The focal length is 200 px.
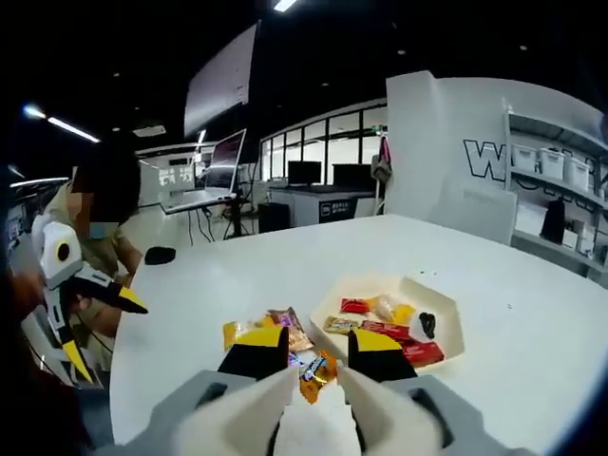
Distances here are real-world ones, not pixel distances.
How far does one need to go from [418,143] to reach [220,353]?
2.667 m

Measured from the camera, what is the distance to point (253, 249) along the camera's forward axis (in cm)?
52.8

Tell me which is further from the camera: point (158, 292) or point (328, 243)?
point (328, 243)

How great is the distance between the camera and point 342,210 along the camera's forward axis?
233.1 cm

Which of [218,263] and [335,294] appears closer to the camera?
[335,294]

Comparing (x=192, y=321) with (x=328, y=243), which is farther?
(x=328, y=243)

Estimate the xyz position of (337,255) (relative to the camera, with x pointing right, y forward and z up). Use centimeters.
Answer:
(5.9, 50.8, -4.6)

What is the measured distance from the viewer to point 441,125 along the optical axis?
1793 mm

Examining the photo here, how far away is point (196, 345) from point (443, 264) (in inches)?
21.84

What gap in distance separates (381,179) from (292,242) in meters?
2.146

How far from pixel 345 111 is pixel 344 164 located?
111.3 cm

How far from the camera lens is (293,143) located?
4.676 metres

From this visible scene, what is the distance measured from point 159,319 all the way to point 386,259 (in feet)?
1.646

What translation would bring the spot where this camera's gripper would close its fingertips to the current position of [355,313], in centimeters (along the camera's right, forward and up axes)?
(4.9, 14.6, -5.6)

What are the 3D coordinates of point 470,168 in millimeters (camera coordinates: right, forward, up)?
(1839, 1723, 805)

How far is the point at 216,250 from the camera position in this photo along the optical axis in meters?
0.509

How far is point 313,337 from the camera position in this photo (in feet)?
0.777

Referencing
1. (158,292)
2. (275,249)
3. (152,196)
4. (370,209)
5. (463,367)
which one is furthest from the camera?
(152,196)

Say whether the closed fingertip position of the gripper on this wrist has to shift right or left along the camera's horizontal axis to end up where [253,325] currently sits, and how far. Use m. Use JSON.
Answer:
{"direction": "left", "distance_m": 0.091}

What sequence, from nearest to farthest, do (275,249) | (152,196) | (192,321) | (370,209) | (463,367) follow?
1. (463,367)
2. (192,321)
3. (275,249)
4. (370,209)
5. (152,196)

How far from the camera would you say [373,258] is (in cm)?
48.8

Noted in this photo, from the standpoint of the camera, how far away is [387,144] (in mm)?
2283

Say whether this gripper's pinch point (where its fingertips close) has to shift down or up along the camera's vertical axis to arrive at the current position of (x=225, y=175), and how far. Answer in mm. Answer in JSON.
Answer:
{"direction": "up", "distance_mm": 290}

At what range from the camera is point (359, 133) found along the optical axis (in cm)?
326.9

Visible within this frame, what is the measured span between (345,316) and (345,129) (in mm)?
3948

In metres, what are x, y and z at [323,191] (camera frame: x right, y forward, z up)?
(0.109, 2.369, 0.549)

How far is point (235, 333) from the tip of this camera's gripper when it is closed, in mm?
152
